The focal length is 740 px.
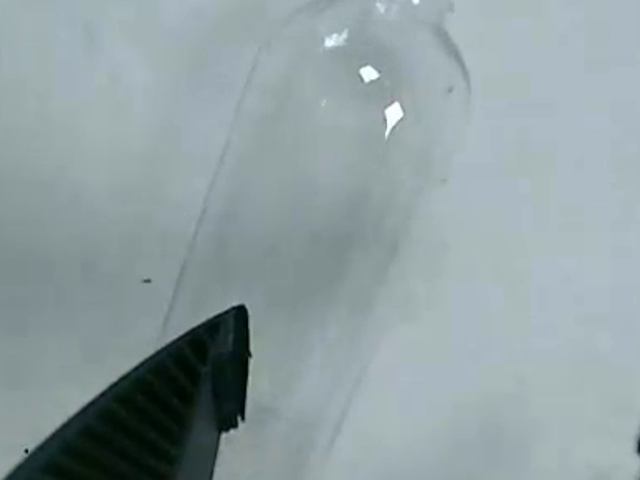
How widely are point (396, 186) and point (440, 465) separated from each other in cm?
7.3

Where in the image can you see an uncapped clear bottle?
(326, 211)

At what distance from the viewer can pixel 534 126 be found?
0.567 ft

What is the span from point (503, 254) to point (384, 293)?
0.03 metres

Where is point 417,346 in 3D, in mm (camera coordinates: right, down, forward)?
(24, 26, 182)

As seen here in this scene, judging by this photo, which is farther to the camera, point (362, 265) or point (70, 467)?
point (362, 265)

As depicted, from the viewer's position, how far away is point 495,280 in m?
0.18

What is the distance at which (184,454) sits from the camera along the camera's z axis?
10.1 centimetres

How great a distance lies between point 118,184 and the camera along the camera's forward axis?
0.562 feet

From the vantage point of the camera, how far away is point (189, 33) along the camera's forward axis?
0.544ft

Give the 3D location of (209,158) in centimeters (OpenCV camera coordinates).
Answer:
(-2.5, -1.9, 17.1)

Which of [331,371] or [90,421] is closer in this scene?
[90,421]

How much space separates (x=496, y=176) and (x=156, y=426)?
0.341ft

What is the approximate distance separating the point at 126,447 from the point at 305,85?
9.6 centimetres

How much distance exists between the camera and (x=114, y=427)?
3.97 inches

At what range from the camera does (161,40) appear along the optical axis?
16.6cm

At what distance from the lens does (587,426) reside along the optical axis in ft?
0.62

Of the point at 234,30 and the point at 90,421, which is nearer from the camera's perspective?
the point at 90,421
